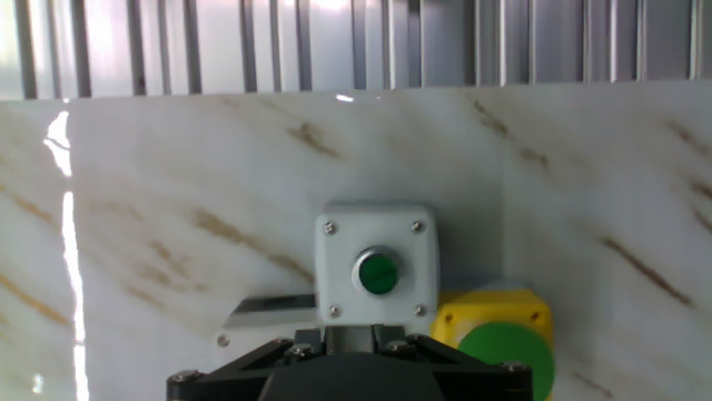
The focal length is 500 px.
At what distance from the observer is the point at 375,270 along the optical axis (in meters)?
0.30

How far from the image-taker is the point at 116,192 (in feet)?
1.21

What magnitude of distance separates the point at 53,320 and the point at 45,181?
104mm

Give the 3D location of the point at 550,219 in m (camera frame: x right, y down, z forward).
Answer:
(0.141, 0.018, 0.373)

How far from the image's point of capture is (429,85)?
0.36 meters

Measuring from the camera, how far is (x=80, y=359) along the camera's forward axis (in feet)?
1.25

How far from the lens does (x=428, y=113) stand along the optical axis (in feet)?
1.20

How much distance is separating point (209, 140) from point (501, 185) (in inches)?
8.52

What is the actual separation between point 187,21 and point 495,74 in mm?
225

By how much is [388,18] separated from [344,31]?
0.110ft

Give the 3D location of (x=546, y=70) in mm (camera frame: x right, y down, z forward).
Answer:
(135, -90, 364)

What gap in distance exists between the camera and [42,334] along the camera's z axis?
379 millimetres

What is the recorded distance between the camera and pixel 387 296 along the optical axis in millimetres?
307

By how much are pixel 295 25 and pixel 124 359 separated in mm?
279

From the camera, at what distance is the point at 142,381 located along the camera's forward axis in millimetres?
382

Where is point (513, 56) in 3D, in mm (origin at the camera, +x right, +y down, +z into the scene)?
(111, -101, 364)

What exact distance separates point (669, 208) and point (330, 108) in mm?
260

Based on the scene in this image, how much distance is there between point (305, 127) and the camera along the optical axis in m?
0.37
